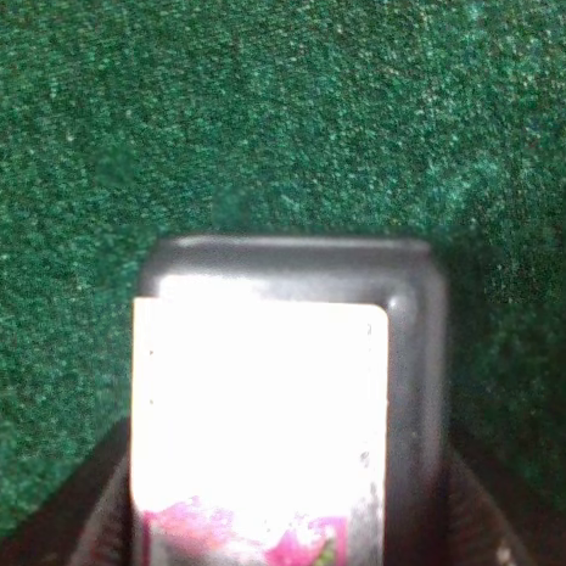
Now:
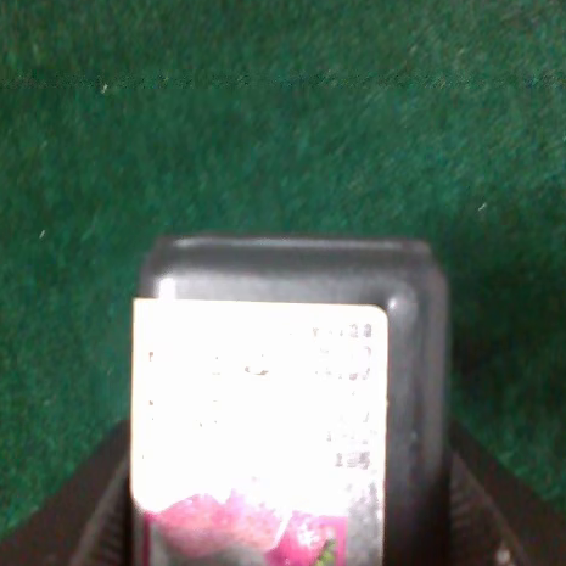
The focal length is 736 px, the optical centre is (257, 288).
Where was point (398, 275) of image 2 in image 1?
moved
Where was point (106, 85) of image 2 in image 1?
out of view
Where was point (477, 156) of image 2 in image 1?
out of view
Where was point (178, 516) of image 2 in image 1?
moved
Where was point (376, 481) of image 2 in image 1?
moved
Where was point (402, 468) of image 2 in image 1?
moved
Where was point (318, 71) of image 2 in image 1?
out of view
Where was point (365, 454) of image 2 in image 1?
moved
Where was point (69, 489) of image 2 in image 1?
on the gripper
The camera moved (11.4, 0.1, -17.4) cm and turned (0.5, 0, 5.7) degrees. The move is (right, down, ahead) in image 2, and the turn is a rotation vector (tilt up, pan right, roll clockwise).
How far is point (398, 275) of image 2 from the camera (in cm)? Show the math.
Same point in image 1: it moved, so can't triangulate
Depth by eye ≈ 9.1 cm
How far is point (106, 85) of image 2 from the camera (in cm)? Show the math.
Same point in image 1: out of view, so can't triangulate
Depth by eye ≈ 30.6 cm
